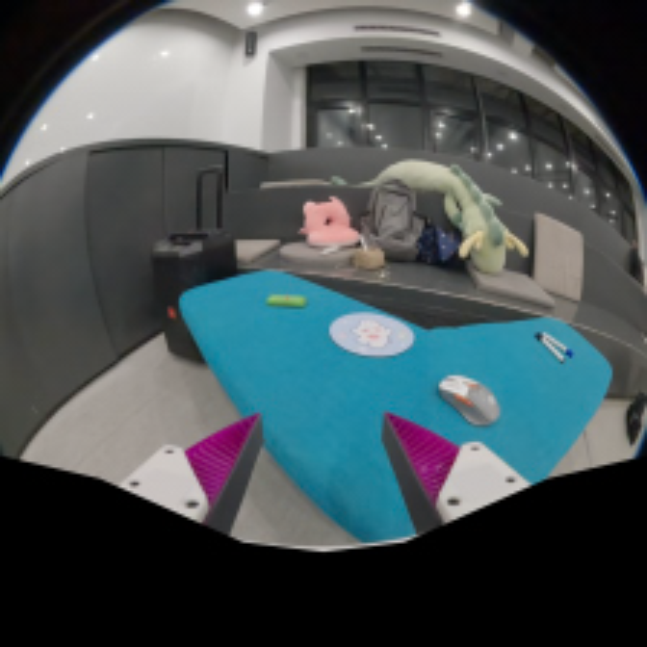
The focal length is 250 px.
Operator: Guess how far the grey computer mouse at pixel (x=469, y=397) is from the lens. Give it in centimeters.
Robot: Depth: 34.7 cm.
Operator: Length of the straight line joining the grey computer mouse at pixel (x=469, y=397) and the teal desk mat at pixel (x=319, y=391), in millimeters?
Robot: approx 254 mm
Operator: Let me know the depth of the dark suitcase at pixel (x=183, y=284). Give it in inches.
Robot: Roughly 34.2 in from the viewpoint.
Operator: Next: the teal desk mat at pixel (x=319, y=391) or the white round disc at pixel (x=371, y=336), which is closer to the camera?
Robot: Going with the teal desk mat.
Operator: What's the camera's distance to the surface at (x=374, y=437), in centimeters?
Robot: 33.2 cm from the camera.
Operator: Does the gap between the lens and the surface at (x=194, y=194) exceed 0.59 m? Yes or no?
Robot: yes
